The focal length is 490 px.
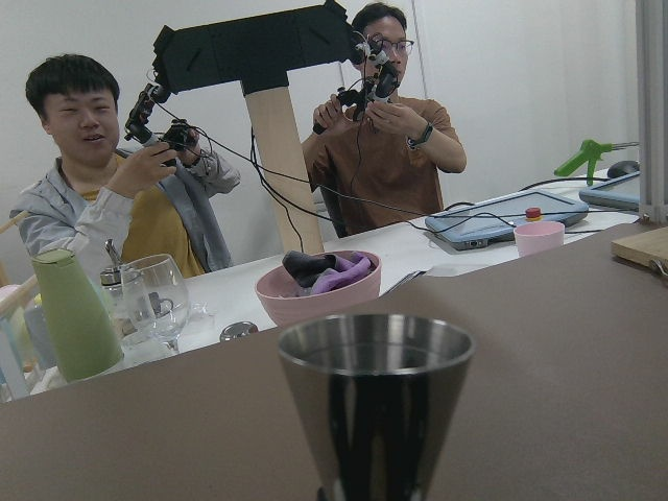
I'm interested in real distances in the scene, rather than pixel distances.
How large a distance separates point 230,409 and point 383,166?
115.1 centimetres

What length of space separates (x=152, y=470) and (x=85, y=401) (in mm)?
166

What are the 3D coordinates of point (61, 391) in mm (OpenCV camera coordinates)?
(-289, 147, 511)

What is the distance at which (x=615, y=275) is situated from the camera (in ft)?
1.669

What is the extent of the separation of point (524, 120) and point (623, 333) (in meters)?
2.546

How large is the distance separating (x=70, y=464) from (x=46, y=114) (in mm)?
966

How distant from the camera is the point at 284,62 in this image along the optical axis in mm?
1052

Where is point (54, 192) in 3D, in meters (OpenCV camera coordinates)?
(-0.676, -0.147, 1.171)

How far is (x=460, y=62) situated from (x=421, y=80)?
0.238 m

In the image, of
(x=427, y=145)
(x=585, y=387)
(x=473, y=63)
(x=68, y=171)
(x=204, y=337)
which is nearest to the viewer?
(x=585, y=387)

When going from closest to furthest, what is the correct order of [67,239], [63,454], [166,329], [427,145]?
[63,454]
[166,329]
[67,239]
[427,145]

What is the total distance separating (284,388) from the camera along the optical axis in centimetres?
42.9

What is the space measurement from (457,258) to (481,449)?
2.193 feet

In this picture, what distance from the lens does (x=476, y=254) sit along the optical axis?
37.66 inches

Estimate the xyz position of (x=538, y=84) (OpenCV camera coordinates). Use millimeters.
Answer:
(1111, -925, 2647)

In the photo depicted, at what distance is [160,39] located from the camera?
3.267 ft

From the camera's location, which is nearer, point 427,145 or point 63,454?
point 63,454

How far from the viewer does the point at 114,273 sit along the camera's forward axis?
713 mm

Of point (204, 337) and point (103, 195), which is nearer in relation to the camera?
point (204, 337)

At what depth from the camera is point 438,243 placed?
3.481ft

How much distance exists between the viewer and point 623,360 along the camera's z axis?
14.50 inches

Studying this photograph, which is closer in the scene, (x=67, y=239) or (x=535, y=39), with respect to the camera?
(x=67, y=239)

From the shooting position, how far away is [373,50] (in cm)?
114.9
